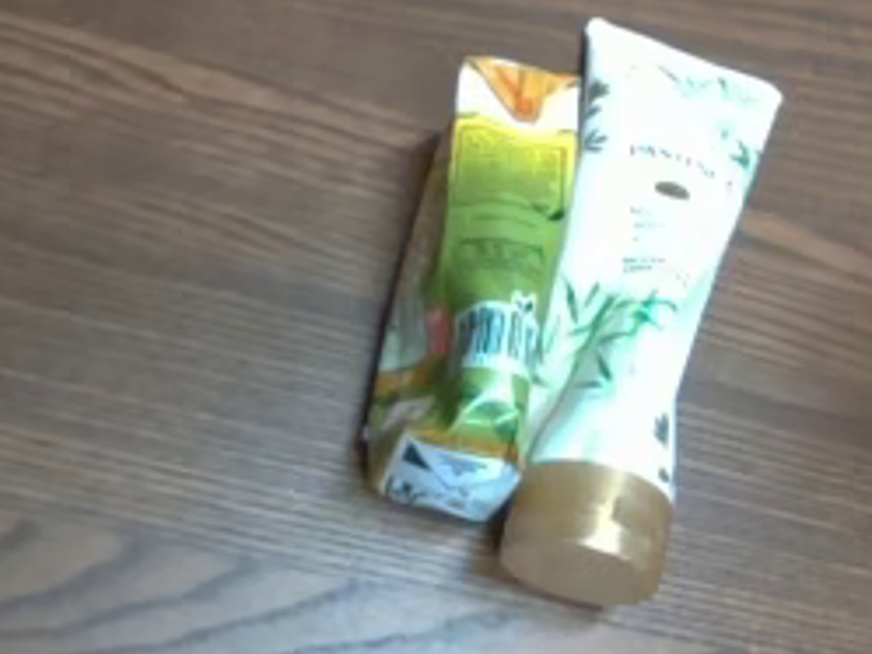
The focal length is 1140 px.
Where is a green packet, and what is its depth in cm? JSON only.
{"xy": [460, 354], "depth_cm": 31.0}
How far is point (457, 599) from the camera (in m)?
0.349
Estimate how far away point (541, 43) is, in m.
0.420
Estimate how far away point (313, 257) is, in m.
0.371
